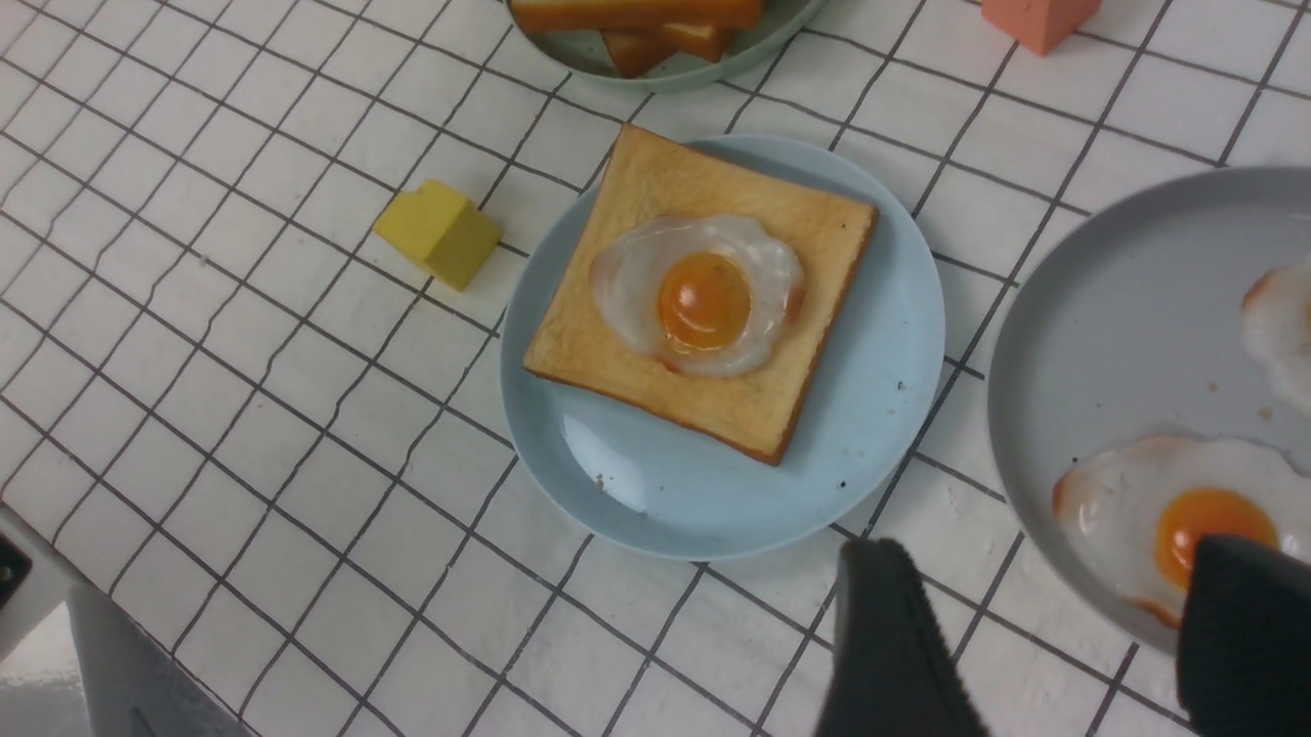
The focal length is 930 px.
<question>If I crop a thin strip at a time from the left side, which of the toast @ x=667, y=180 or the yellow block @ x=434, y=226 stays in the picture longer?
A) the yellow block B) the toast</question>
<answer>B) the toast</answer>
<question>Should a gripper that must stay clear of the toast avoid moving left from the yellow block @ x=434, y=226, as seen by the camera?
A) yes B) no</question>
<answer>B) no</answer>
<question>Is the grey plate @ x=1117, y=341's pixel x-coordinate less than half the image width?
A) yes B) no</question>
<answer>B) no</answer>
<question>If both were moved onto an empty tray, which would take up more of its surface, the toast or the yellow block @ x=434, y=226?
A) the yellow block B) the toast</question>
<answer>B) the toast</answer>
